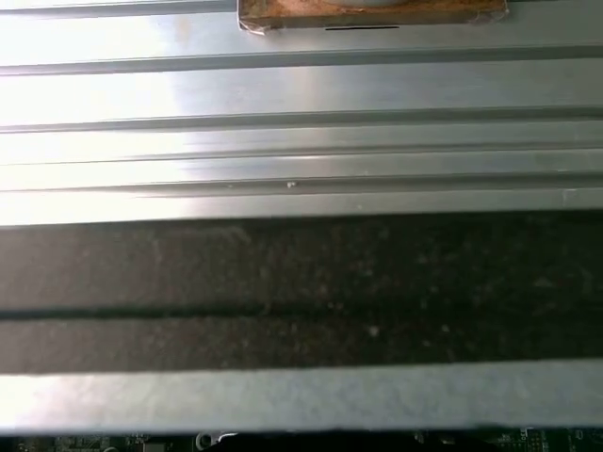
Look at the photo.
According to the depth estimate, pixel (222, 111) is 8.7 inches from the camera.
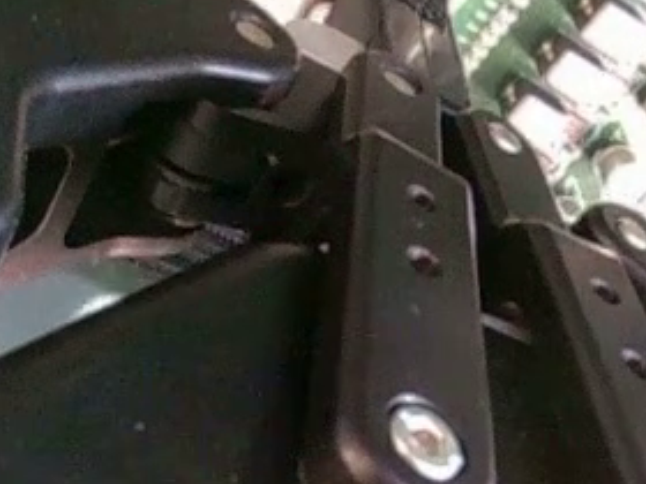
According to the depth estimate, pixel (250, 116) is 4.1 inches from the camera.
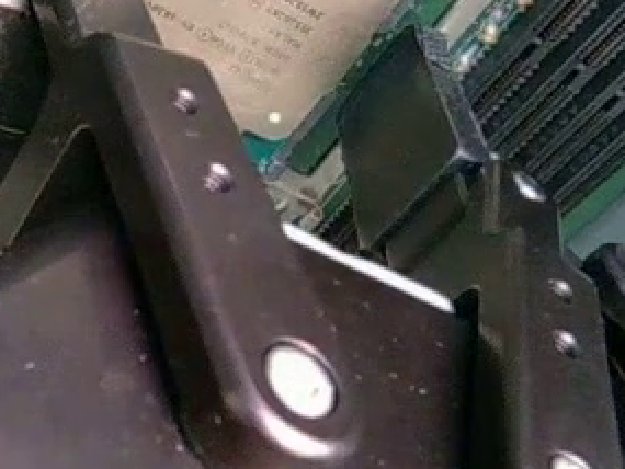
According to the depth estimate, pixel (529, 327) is 3.4 inches from the camera.
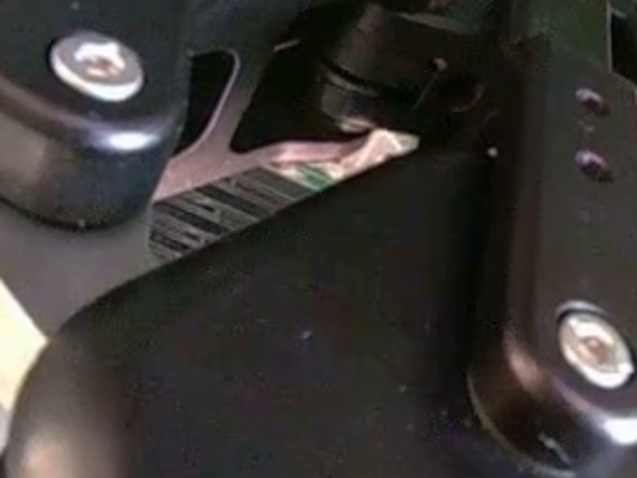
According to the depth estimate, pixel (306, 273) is 2.7 inches from the camera.
